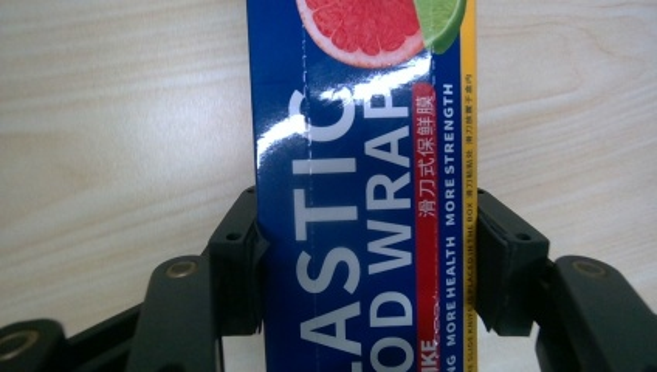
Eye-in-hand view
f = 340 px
Q: Need depth of the spot at pixel x=217, y=92 from the camera. (in millimeters)
A: Approx. 120 mm.
Q: Can you tell if the spot at pixel x=95, y=270 is closer to the camera than the plastic wrap box at x=364, y=233?
A: No.
Q: Could you figure out which of the spot at pixel x=372, y=59 and the spot at pixel x=25, y=217 is farther away?
A: The spot at pixel x=25, y=217.
